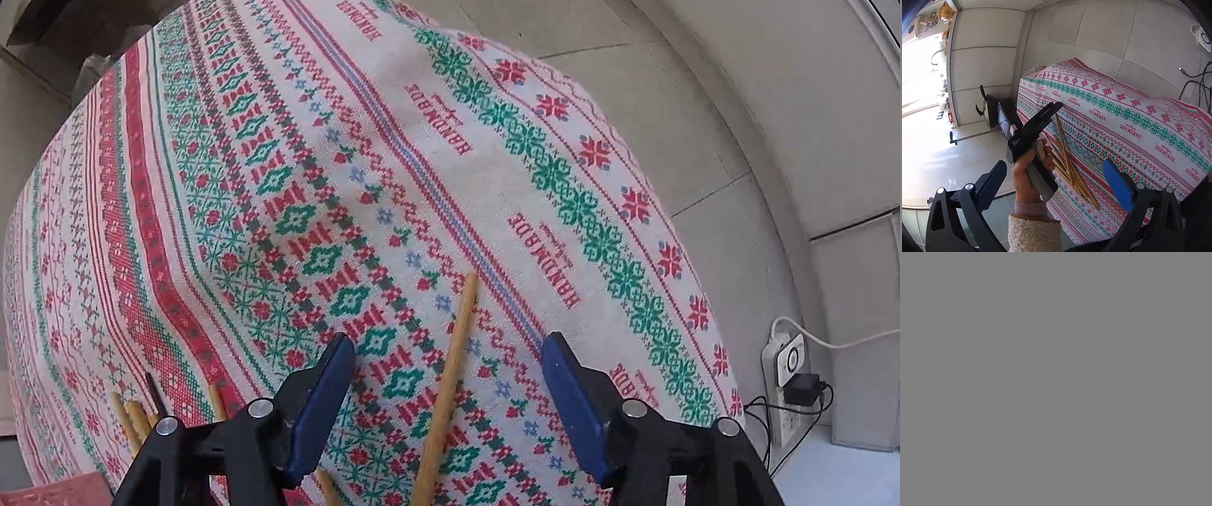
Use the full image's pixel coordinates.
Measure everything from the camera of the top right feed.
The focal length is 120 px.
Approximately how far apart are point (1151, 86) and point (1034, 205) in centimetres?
49.1

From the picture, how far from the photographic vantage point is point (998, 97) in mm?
1142

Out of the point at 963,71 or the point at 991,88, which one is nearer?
the point at 963,71

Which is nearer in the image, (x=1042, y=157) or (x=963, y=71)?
(x=1042, y=157)

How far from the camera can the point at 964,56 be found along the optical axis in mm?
667

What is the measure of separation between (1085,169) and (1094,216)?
163 millimetres

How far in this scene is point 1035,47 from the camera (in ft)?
2.73

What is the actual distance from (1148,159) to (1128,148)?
4.3 centimetres

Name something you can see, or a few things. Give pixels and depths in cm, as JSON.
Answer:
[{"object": "patterned tablecloth", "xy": [1134, 120], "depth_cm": 15.8}, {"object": "kettle", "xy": [985, 110], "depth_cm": 91.5}]

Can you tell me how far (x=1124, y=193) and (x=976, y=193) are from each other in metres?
0.10

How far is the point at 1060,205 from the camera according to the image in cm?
41.4

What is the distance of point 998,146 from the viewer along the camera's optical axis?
990 mm

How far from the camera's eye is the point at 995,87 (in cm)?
105.9

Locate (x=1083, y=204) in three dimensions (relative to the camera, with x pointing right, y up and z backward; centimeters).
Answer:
(8.7, -22.9, -29.8)

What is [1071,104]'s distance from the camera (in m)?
0.28

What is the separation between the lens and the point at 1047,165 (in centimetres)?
22.7

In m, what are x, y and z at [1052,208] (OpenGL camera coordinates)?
(-0.013, -0.394, -0.494)

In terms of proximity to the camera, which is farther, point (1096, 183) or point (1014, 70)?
point (1014, 70)
